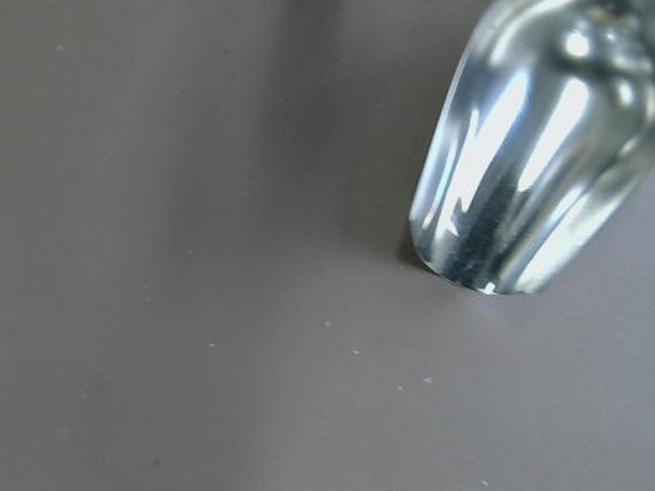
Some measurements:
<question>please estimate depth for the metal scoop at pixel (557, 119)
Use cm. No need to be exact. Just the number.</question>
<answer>31</answer>
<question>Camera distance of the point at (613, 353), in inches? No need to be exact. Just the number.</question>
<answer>13</answer>
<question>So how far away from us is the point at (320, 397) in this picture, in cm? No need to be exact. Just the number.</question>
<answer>31</answer>
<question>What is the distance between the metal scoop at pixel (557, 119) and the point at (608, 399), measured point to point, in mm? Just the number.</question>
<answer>133</answer>
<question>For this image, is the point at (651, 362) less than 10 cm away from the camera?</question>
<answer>nope</answer>
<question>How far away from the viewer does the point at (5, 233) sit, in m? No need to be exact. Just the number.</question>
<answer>0.32</answer>
